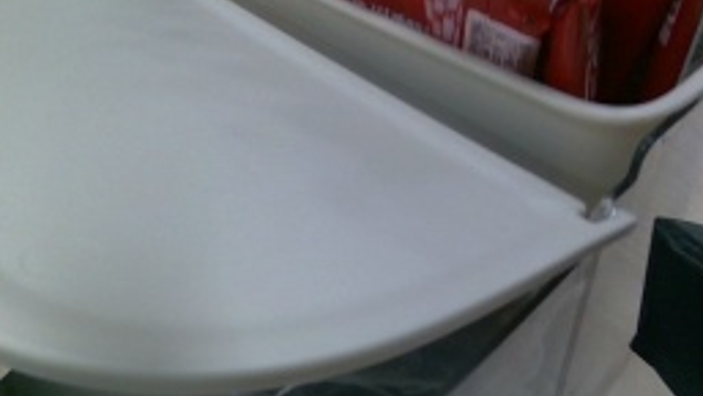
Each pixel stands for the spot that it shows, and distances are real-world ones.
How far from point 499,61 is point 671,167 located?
0.035 m

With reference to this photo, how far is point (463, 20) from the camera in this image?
109mm

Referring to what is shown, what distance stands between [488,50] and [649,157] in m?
0.034

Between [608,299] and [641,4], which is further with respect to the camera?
[608,299]

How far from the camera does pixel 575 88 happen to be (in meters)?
0.100

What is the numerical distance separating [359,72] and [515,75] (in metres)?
0.034

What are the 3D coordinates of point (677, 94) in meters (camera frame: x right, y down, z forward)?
(0.051, -0.016, 0.091)

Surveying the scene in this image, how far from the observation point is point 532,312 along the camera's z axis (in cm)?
10.8

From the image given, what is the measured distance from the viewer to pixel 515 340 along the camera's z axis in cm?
10.9

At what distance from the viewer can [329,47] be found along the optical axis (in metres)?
0.131

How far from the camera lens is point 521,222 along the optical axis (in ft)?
0.307

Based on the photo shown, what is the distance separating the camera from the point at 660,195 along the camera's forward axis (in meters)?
0.109

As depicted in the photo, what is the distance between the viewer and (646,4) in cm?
10.1

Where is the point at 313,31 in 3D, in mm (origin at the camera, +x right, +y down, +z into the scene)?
(-8, -37, 135)

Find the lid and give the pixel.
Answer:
(132, 162)

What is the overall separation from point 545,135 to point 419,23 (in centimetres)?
3.5

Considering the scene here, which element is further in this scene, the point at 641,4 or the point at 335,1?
the point at 335,1
